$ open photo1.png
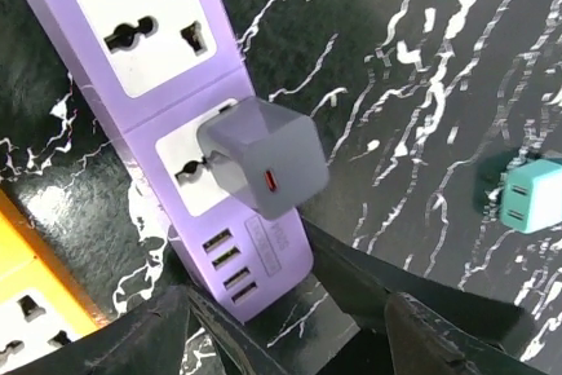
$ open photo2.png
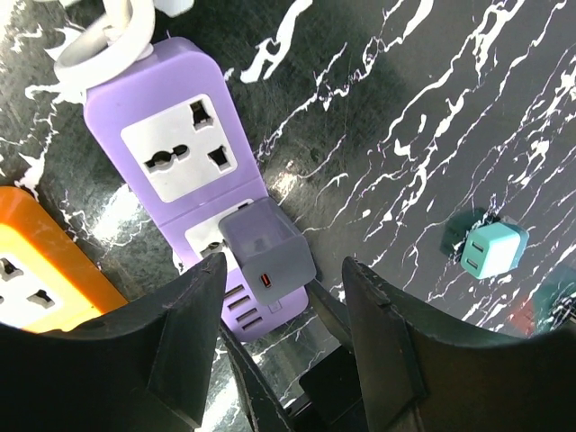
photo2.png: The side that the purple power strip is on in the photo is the left.
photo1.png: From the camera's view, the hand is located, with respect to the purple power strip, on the right.
